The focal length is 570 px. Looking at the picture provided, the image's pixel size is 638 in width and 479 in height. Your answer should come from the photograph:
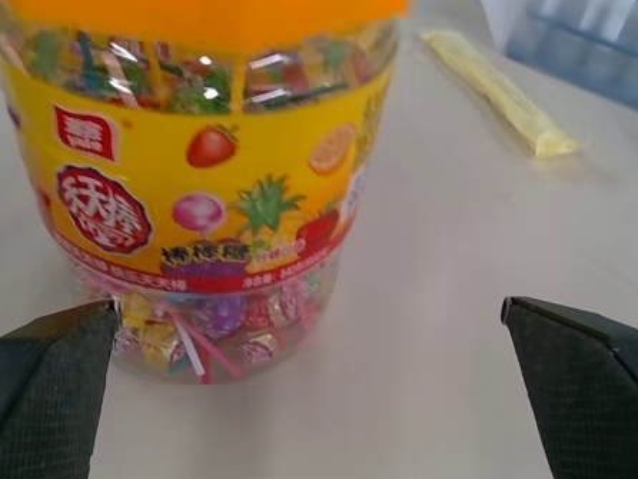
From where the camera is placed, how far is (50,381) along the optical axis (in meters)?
0.070

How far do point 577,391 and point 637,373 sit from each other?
0.012 metres

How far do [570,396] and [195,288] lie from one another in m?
0.112

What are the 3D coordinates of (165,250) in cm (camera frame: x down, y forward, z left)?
(0.3, 15.4, 4.3)

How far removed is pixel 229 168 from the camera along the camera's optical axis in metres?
0.138

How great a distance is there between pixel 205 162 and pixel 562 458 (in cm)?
9.6

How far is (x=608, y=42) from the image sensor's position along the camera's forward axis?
1.770 feet

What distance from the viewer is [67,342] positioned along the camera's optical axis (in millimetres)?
77

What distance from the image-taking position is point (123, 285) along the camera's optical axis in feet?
0.552

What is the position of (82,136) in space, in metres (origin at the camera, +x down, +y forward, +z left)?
(-0.025, 0.132, 0.056)

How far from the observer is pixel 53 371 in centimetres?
7.1

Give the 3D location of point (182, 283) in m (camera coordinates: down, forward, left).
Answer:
(0.013, 0.165, 0.041)

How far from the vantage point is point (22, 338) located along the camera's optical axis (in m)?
0.073

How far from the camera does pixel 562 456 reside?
8.3 centimetres

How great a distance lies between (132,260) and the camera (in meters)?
0.158
